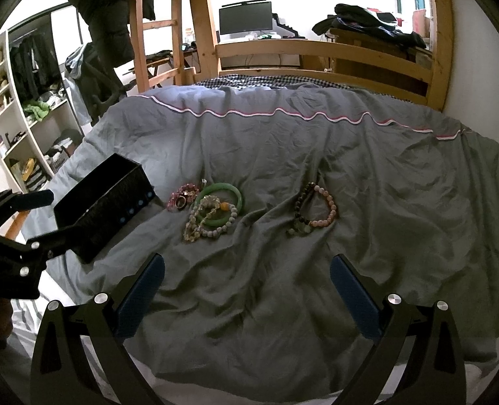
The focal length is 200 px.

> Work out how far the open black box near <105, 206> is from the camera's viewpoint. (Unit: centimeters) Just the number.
24.0
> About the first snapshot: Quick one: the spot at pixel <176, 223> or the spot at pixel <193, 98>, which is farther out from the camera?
spot at pixel <193, 98>
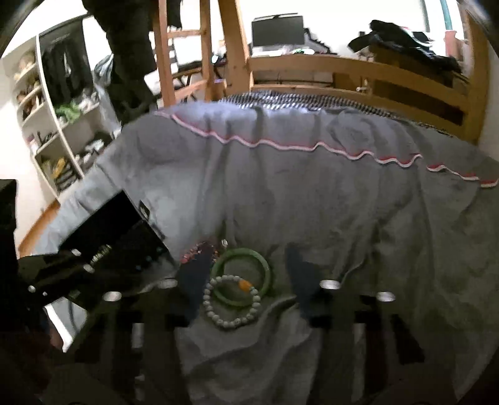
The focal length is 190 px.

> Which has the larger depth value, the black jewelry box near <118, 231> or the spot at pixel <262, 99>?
spot at pixel <262, 99>
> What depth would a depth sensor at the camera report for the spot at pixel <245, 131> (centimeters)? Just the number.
42.5
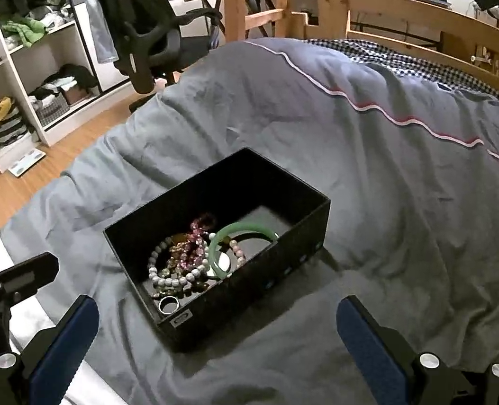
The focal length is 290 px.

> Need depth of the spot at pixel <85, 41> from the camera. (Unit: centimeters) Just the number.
160.8
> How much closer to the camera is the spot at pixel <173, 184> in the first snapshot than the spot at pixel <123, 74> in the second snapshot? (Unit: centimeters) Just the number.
7.4
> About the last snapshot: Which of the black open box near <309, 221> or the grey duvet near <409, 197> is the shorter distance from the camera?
black open box
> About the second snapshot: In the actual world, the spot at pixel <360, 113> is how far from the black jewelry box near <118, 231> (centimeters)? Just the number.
63.5
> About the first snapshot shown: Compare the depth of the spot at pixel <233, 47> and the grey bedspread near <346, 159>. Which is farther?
spot at pixel <233, 47>
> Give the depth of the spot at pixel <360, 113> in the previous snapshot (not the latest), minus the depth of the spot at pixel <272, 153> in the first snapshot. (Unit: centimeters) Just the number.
9.8
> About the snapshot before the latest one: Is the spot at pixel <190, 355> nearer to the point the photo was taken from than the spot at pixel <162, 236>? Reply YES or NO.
YES.
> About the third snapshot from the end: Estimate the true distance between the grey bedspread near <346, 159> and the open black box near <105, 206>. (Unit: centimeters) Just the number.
38.8
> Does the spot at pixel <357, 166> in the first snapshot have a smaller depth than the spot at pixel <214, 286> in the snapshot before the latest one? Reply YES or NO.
NO.
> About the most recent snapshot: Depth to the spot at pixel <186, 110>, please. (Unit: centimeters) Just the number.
35.1
